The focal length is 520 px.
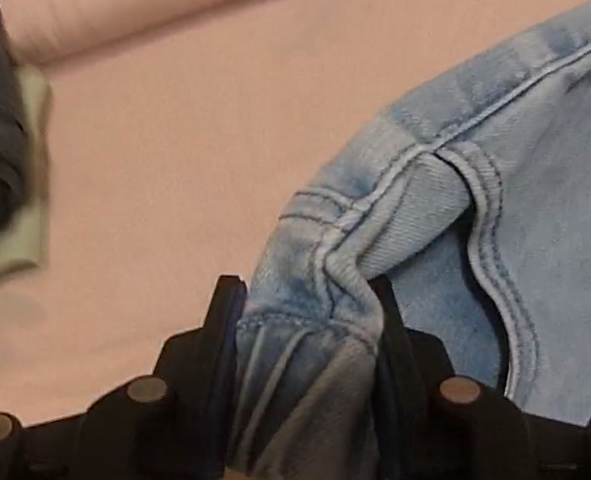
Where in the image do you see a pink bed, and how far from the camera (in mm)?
(222, 119), 300 mm

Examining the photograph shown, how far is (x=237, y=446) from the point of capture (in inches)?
4.13

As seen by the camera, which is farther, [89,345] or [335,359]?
[89,345]

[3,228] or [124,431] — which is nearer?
[124,431]

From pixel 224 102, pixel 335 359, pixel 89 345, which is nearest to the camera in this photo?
pixel 335 359

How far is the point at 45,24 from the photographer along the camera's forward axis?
31.7 cm

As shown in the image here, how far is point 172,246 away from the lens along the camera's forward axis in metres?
0.256

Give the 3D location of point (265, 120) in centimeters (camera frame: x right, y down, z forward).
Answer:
(-1.8, -6.8, 29.3)

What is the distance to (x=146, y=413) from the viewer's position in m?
0.079

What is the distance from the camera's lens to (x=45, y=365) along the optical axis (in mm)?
227

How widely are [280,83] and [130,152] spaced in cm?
10.1

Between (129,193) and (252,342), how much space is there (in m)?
0.199

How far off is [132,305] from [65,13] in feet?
0.726

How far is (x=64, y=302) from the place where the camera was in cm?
24.6

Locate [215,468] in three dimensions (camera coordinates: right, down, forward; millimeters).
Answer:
(-13, 39, 81)

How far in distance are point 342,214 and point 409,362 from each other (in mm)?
37

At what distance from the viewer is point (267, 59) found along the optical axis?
1.059ft

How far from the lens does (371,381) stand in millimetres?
100
